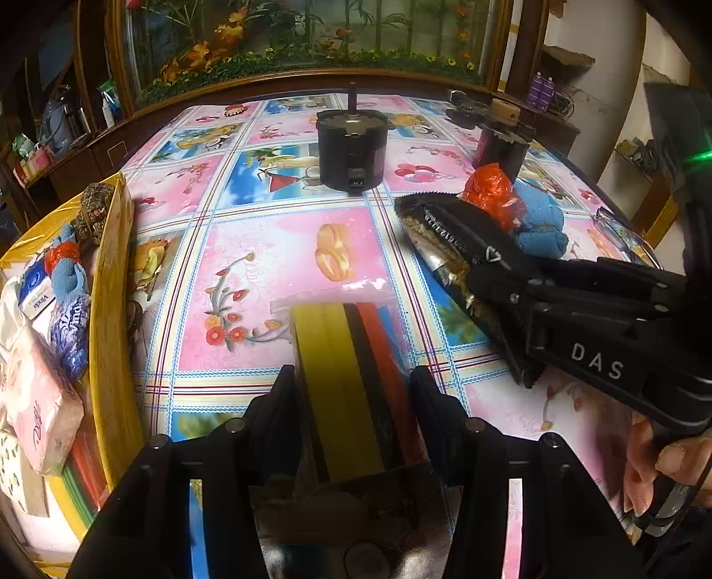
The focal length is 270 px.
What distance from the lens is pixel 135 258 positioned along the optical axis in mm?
172

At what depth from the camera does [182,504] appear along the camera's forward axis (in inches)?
1.86

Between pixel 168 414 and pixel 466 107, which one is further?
pixel 466 107

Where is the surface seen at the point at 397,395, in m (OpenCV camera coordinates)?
(0.016, 0.037, 0.100)

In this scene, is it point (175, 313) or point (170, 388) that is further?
point (175, 313)

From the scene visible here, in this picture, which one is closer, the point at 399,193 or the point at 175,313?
the point at 175,313

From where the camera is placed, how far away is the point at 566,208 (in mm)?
253

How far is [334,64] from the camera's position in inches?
34.66

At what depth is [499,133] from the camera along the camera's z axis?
22.9 cm

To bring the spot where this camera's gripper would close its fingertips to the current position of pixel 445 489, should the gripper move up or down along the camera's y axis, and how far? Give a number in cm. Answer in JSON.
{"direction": "down", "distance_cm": 5.1}

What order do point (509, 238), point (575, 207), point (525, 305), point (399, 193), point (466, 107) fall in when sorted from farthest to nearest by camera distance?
point (466, 107) → point (575, 207) → point (399, 193) → point (509, 238) → point (525, 305)

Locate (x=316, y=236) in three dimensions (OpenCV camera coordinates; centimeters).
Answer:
(-2.8, -4.5, 18.8)

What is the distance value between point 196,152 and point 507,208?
37.4cm

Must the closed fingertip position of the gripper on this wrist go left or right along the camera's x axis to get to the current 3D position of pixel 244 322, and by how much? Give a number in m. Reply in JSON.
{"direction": "left", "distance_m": 0.063}

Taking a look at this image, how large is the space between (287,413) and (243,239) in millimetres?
141

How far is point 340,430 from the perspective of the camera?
0.282 ft

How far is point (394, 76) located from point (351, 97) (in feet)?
3.672

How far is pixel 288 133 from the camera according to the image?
0.310 m

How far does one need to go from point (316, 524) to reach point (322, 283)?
0.131 metres

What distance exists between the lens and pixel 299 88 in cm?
91.1

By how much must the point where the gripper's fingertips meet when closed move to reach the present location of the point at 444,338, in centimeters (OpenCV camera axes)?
(4.9, -1.4, 1.4)

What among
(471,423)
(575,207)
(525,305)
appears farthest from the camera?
(575,207)

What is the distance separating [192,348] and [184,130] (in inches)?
17.08

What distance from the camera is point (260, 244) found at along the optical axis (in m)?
0.182

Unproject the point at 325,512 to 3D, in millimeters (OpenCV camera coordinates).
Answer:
(-13, 91, 91)

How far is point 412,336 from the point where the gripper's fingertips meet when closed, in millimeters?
37

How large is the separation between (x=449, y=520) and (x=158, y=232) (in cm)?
28.6
